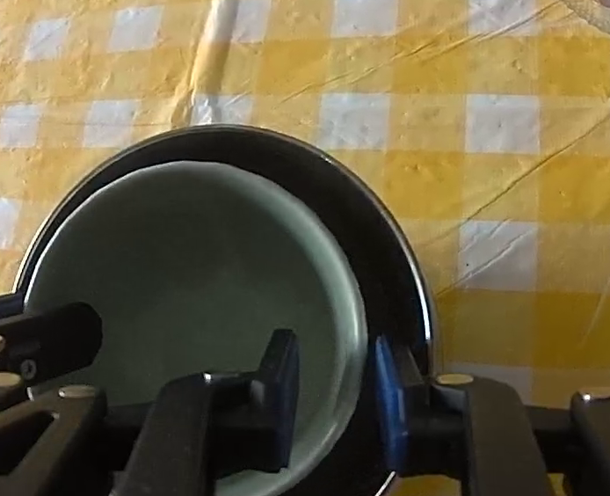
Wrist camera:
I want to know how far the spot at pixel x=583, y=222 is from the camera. It's roughly 9.5 inches from the lens.
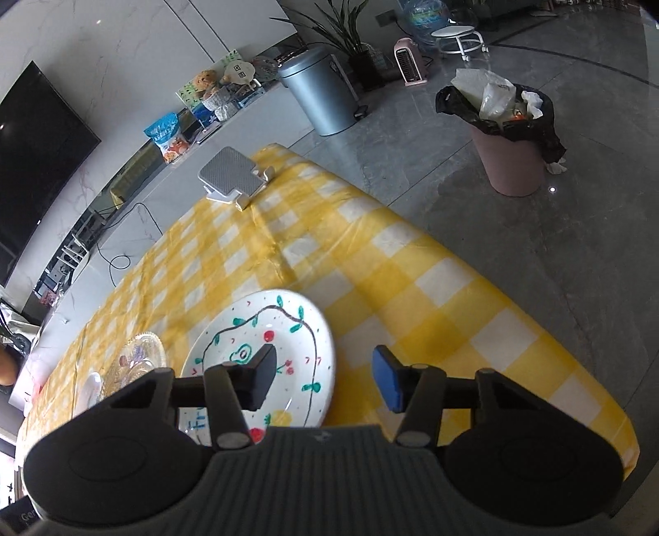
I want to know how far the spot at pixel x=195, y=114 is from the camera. It's roughly 53.5 inches from the lens.
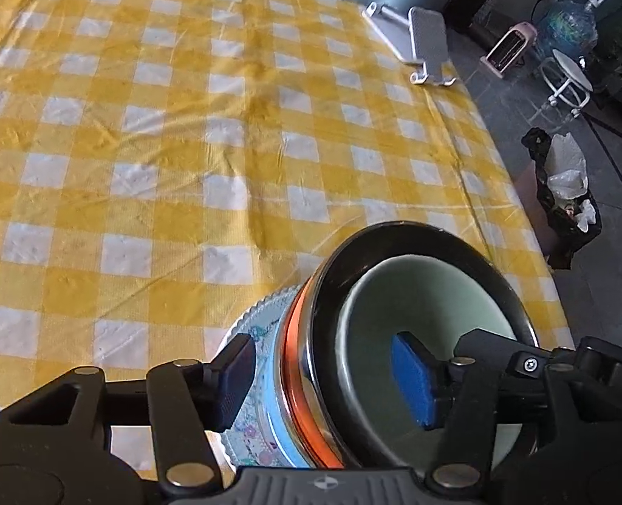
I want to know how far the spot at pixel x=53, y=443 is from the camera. It's roughly 2.5 inches from the lens.
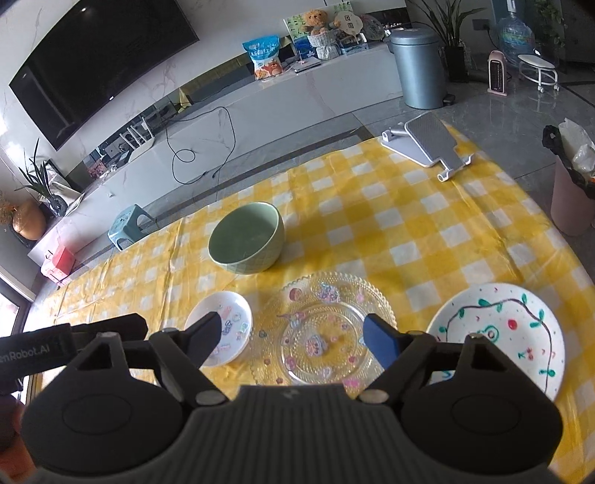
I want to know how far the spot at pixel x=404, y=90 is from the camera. It's roughly 46.4 inches from the lens.
